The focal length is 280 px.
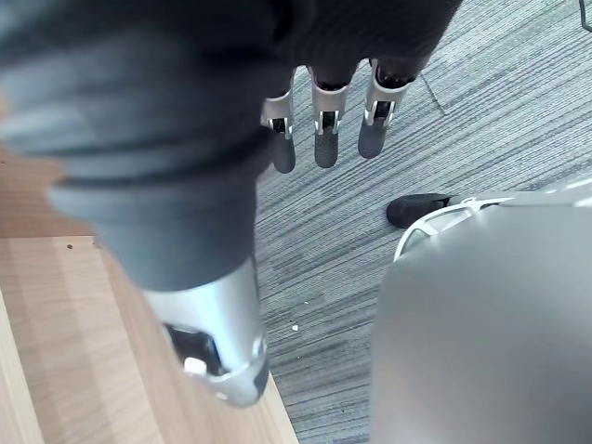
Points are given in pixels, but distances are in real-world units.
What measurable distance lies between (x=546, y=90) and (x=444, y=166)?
19.5 cm

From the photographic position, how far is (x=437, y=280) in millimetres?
164

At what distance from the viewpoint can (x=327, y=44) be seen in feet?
0.23

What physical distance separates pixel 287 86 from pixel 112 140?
50 millimetres

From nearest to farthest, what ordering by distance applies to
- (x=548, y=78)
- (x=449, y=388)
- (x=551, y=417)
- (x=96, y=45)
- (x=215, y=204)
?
(x=96, y=45) < (x=215, y=204) < (x=551, y=417) < (x=449, y=388) < (x=548, y=78)

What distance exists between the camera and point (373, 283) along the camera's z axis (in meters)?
0.59

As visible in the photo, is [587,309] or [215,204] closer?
[215,204]

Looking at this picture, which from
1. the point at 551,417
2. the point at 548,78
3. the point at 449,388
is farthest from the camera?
the point at 548,78

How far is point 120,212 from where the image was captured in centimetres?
5.5

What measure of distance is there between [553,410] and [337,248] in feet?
1.76

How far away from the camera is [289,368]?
65.8cm

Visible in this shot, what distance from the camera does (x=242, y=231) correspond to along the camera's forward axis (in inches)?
2.82

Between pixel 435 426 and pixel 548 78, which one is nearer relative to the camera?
pixel 435 426

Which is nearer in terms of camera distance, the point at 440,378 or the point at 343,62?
the point at 343,62

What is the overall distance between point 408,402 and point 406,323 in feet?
0.14

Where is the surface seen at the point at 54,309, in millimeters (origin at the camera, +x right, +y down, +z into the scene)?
(-572, 208, 638)

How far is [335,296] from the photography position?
61.9cm

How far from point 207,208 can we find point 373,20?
0.182 feet

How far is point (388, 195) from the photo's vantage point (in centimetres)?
58.3

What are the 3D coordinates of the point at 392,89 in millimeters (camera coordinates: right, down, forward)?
(45, -62, 137)

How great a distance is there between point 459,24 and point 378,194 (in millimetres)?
340

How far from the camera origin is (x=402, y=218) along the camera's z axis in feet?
1.81

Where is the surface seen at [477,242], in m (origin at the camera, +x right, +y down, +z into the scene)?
(0.115, 0.014, 0.182)
